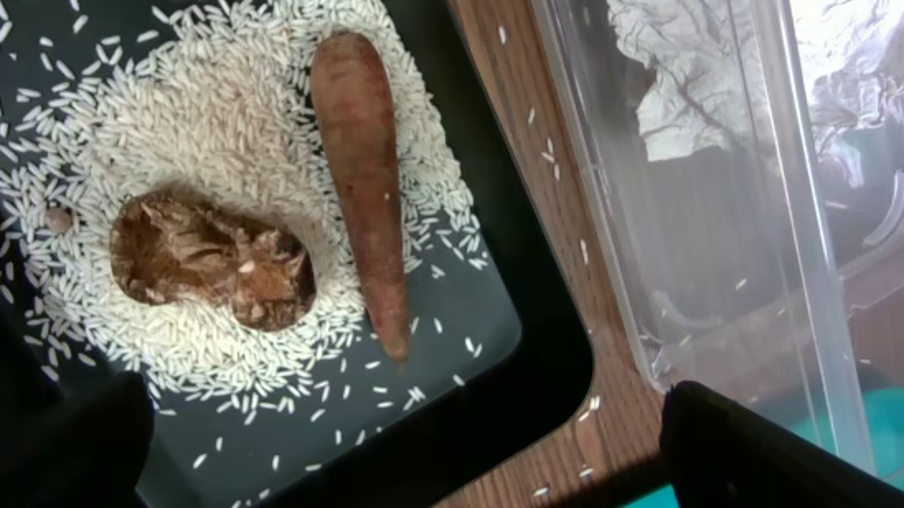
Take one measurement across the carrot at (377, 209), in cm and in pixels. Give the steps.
Actual size: about 11.5 cm
Edges: (337, 36), (408, 341)
Apparent size = sqrt((408 - 337)^2 + (341 - 36)^2) = 313 px
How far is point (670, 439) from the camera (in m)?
0.093
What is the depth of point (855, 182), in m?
0.262
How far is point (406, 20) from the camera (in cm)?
19.1
